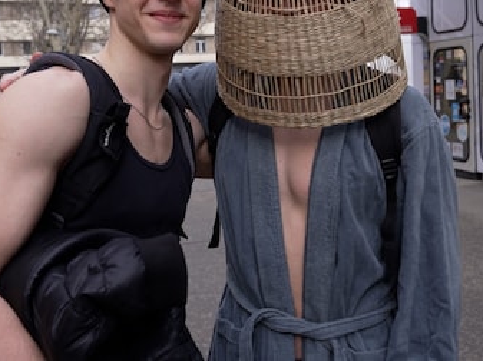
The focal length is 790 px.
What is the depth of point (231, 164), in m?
1.376
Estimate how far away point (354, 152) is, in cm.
129.4
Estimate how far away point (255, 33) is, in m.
1.294
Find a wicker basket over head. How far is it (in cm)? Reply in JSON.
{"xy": [307, 17], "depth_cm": 126.4}
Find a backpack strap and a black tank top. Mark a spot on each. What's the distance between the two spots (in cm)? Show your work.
Backpack strap: pixel (390, 172), depth ~ 127.4 cm
Black tank top: pixel (142, 194), depth ~ 125.0 cm
Difference across the image ~ 39.8 cm
Depth difference = 127.4 - 125.0 = 2.4 cm
Total distance = sqrt(difference across the image**2 + depth difference**2) = sqrt(39.8**2 + 2.4**2) = 39.9 cm
